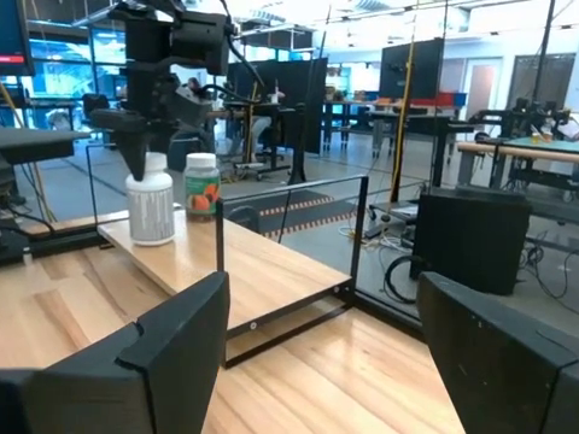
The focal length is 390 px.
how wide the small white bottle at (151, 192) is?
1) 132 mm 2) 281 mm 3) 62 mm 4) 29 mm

3) 62 mm

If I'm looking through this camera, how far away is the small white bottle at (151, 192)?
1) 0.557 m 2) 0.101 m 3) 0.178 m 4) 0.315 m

1) 0.557 m

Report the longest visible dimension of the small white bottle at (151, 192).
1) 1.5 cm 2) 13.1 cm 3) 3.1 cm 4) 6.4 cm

2) 13.1 cm

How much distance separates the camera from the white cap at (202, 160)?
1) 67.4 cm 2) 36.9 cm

1) 67.4 cm

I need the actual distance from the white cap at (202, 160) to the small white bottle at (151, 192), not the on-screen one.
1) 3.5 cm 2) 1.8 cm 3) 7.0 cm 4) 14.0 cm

4) 14.0 cm

